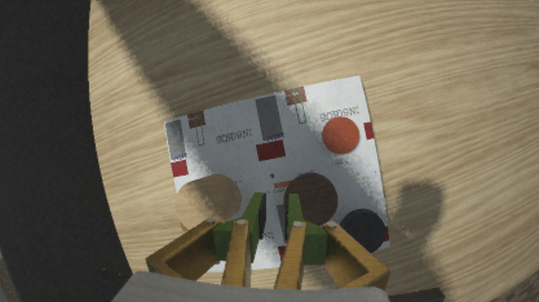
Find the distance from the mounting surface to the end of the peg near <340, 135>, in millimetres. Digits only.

6

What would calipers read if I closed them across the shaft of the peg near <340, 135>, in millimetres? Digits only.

35

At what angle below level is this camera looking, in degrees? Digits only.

80

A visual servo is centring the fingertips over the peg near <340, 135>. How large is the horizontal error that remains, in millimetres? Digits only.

67

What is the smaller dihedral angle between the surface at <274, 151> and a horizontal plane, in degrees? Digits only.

0

